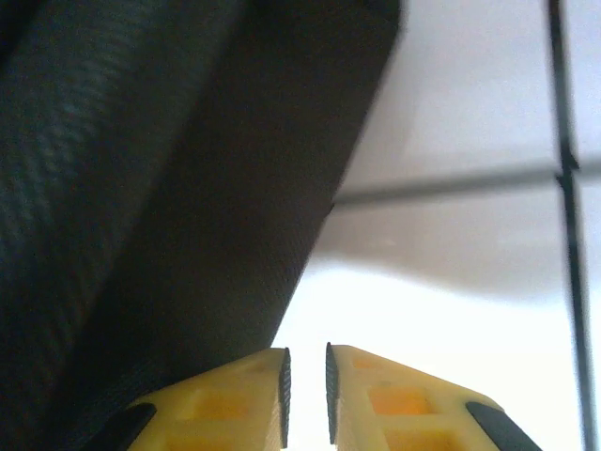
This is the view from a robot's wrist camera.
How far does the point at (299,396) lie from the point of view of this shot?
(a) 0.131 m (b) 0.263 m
(a) 0.131 m
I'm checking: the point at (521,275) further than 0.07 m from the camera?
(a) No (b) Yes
(b) Yes
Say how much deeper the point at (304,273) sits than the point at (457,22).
0.023 m.
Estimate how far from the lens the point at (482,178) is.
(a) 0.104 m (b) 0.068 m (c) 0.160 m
(a) 0.104 m
